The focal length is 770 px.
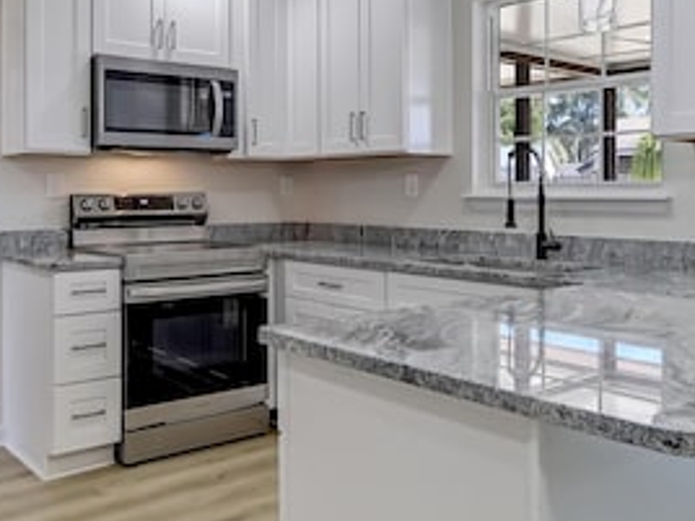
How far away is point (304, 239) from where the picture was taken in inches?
180

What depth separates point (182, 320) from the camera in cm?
347

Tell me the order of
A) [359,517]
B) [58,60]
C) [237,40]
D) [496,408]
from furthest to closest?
[237,40], [58,60], [359,517], [496,408]

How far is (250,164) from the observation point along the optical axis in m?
4.45

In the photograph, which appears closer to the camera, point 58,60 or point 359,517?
point 359,517

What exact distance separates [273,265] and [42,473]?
53.9 inches

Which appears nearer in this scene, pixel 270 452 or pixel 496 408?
pixel 496 408

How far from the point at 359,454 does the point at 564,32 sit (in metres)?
2.55

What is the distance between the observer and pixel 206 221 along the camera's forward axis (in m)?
4.24

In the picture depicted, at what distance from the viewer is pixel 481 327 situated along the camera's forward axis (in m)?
1.60

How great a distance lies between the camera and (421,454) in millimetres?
1329

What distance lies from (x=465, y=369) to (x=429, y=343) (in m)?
0.20

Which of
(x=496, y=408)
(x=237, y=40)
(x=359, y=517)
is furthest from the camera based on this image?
(x=237, y=40)

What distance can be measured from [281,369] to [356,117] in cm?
234

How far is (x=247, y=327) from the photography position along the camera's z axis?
146 inches

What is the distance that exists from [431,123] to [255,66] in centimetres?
105

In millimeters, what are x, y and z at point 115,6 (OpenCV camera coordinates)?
(-1105, -1206, 3485)

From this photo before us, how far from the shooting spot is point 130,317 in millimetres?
3303

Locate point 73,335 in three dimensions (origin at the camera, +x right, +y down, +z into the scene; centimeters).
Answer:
(-115, 31, 318)

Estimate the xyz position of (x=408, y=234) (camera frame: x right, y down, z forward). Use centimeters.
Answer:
(30, -14, 397)

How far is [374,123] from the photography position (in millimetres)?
3698

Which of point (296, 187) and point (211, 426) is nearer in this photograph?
point (211, 426)

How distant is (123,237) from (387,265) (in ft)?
4.83
